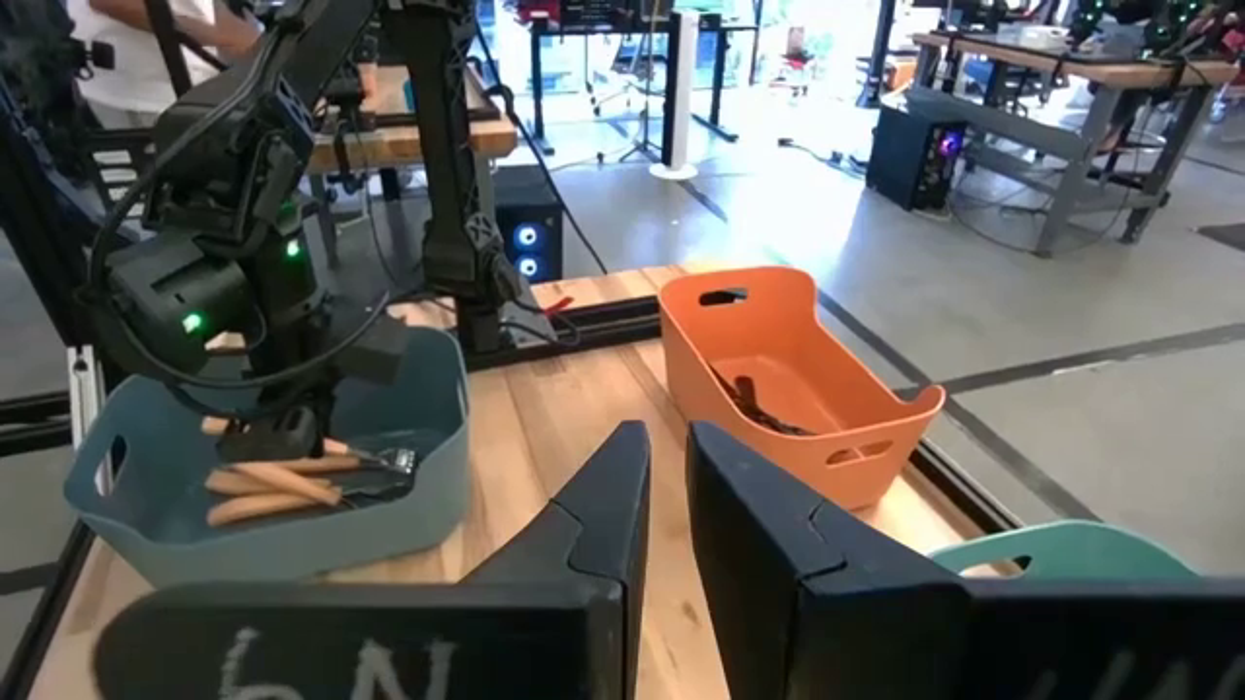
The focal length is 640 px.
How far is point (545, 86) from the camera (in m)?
4.726
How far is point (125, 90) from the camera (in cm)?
153.2
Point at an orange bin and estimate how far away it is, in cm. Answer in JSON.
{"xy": [742, 329], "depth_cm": 73.8}
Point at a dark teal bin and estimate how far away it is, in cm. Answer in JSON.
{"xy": [176, 469], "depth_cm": 54.9}
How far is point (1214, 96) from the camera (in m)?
2.833
